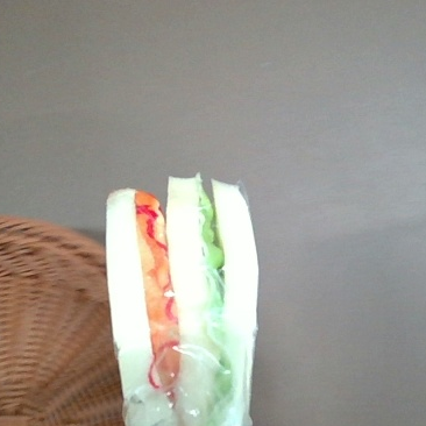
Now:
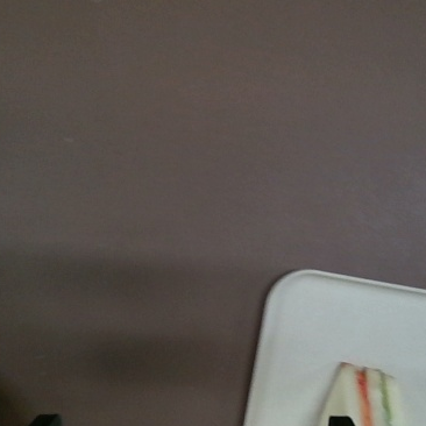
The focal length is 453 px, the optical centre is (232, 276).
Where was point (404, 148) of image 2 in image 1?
out of view
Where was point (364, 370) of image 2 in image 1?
out of view
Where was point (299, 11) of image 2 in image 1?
out of view
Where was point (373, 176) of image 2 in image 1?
out of view
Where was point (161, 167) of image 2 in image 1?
out of view
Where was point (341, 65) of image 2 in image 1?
out of view
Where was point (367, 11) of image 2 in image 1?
out of view
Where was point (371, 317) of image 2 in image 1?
out of view
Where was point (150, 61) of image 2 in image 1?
out of view
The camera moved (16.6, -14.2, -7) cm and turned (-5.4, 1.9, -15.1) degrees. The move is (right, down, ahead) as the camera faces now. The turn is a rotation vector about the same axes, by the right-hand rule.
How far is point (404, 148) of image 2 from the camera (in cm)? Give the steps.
In image 1: out of view, so can't triangulate
Estimated depth ≈ 35.9 cm
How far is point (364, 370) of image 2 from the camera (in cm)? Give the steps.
In image 1: out of view, so can't triangulate
Estimated depth ≈ 37.2 cm
